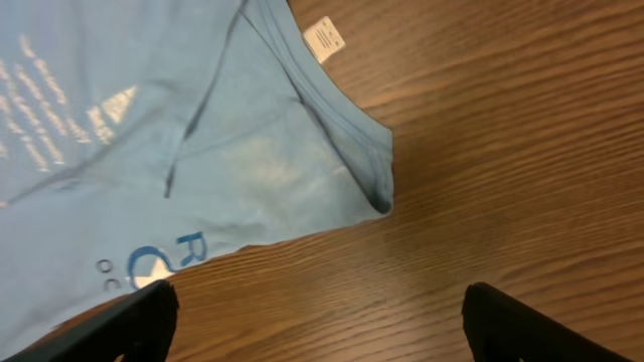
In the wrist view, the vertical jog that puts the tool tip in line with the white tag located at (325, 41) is 6 centimeters up.
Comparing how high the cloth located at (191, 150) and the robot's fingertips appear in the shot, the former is higher.
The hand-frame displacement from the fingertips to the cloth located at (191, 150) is 11 centimeters left, 2 centimeters down and 19 centimeters forward.
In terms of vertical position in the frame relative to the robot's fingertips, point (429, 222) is further up.
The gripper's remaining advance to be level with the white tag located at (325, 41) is 19 centimeters.
